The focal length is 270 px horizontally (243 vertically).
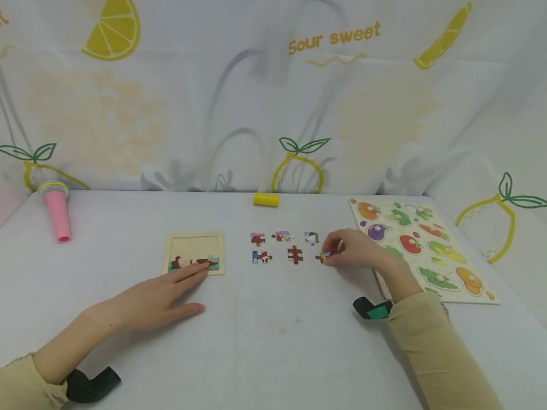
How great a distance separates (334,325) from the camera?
1.409 feet

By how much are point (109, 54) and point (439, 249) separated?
2.384 ft

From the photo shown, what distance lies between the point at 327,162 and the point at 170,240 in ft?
1.295

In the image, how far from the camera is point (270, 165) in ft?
2.082

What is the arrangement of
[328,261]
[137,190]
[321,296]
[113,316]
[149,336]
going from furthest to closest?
1. [137,190]
2. [328,261]
3. [321,296]
4. [149,336]
5. [113,316]

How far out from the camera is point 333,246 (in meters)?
0.537

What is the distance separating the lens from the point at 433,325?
354mm

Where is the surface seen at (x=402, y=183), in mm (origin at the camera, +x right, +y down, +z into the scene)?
(328, -62, 693)

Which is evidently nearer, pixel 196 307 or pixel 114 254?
pixel 196 307

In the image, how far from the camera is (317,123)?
563 millimetres

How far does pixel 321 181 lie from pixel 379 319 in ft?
1.218

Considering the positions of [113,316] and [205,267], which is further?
[205,267]

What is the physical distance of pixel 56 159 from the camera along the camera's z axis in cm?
54.0

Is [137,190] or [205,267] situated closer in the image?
[205,267]

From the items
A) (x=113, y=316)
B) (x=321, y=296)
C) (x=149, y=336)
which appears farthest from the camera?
(x=321, y=296)

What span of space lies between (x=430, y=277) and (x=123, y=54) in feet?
2.266

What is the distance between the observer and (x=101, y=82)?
0.454m

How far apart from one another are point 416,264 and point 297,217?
0.259 m

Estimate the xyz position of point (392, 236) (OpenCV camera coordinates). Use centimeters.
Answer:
(25.5, 7.5, 58.4)

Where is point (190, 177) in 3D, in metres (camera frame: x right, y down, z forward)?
(-0.193, -0.072, 0.623)

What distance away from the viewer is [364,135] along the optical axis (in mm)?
598

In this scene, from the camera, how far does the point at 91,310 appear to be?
1.033 ft

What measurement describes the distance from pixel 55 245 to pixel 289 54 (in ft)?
1.838
